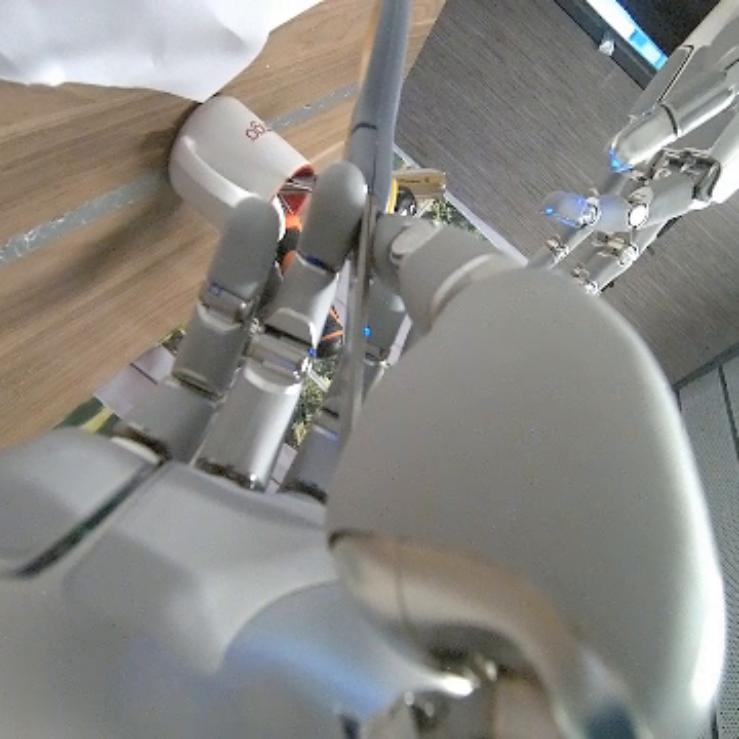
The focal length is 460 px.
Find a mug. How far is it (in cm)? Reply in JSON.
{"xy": [226, 150], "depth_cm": 35.5}
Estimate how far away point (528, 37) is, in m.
1.655
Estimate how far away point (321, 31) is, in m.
0.461
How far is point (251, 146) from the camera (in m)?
0.359
